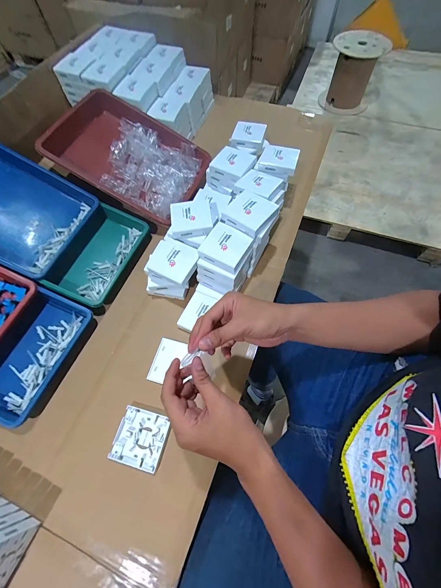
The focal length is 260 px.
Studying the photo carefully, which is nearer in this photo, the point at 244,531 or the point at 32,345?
the point at 244,531

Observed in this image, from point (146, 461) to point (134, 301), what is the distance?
307 millimetres

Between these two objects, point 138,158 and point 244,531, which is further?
point 138,158

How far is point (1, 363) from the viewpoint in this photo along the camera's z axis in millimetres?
508

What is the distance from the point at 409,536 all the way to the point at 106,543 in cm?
43.0

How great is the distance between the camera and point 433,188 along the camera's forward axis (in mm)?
1569

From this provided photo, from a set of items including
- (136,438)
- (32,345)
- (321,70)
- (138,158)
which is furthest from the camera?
(321,70)

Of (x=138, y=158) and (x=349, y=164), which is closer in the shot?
(x=138, y=158)

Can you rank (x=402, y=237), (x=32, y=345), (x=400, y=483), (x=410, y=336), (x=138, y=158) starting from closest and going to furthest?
(x=400, y=483) → (x=410, y=336) → (x=32, y=345) → (x=138, y=158) → (x=402, y=237)

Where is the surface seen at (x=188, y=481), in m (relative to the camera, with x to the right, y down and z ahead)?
(-0.054, 0.322, 0.453)

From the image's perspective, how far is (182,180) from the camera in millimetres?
697

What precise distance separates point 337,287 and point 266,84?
1.57 meters

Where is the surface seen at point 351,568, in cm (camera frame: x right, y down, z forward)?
(13.8, 28.8, 27.7)

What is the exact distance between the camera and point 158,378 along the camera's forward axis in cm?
51.0

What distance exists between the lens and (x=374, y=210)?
1.50 meters

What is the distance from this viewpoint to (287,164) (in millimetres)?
608

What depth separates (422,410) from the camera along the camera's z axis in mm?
259

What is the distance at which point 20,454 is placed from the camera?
466 mm

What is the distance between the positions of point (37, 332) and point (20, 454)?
21.8cm

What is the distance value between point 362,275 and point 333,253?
193 millimetres

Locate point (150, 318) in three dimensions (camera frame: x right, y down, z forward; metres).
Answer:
(-0.154, 0.053, 0.582)

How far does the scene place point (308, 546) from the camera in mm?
273

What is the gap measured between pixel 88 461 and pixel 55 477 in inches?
2.15
